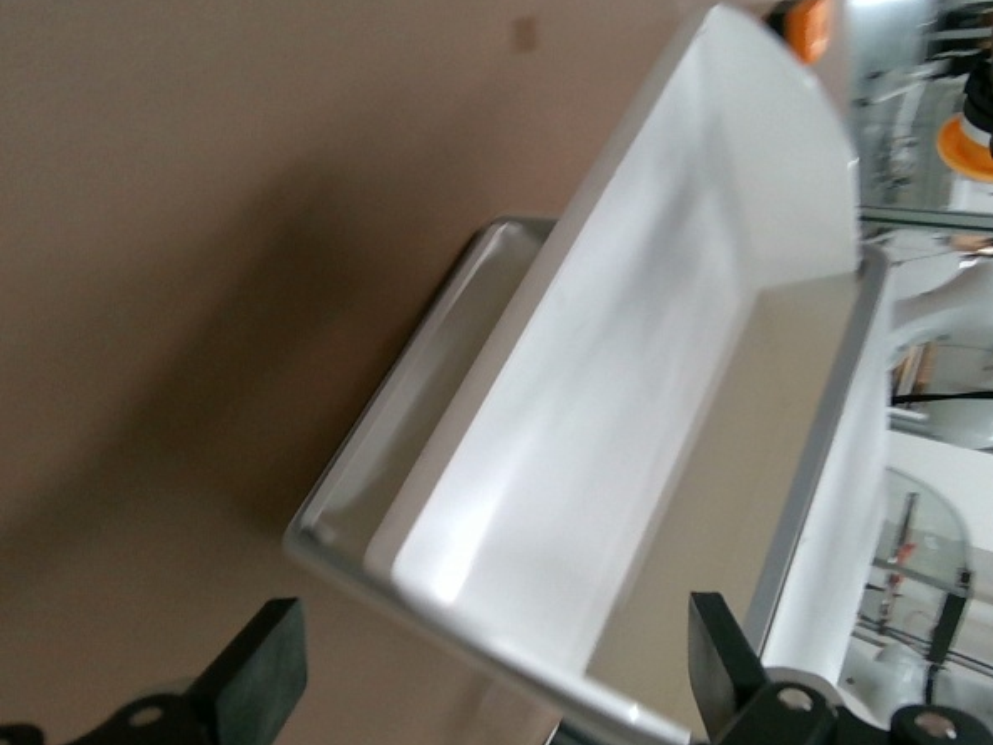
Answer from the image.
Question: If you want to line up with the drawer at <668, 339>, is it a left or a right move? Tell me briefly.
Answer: I'd say right.

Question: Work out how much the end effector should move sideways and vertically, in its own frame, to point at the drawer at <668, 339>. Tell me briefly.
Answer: Shift 8.2 centimetres right and 5.7 centimetres up.

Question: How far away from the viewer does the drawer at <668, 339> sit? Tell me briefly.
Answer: It's roughly 36.7 centimetres from the lens.

